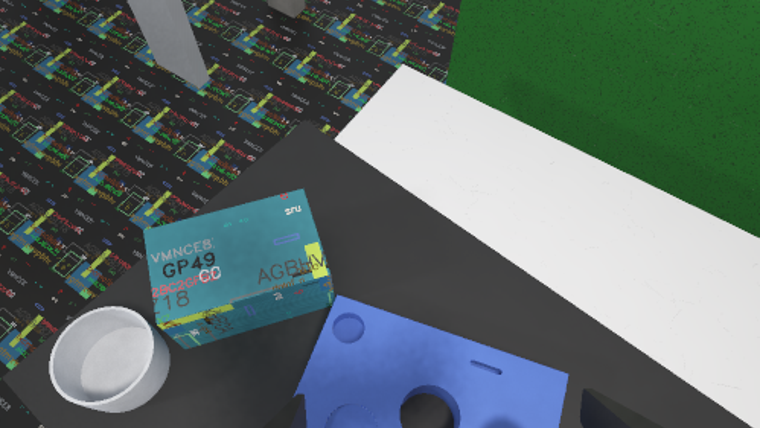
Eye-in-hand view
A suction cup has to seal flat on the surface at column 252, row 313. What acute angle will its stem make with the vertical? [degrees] 90
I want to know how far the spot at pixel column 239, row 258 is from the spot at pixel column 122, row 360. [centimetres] 14
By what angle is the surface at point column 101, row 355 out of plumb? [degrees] 90
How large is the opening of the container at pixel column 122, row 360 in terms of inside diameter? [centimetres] 7
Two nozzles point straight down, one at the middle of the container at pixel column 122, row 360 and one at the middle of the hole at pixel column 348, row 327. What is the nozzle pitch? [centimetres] 20
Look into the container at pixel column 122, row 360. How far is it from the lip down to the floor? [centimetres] 4
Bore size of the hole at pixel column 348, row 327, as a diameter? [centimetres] 3
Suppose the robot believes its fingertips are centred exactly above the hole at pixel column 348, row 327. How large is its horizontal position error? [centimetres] 11
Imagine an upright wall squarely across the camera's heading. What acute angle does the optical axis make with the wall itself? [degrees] 32
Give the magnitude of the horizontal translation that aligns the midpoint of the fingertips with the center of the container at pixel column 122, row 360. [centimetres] 25
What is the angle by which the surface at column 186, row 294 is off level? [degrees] 0
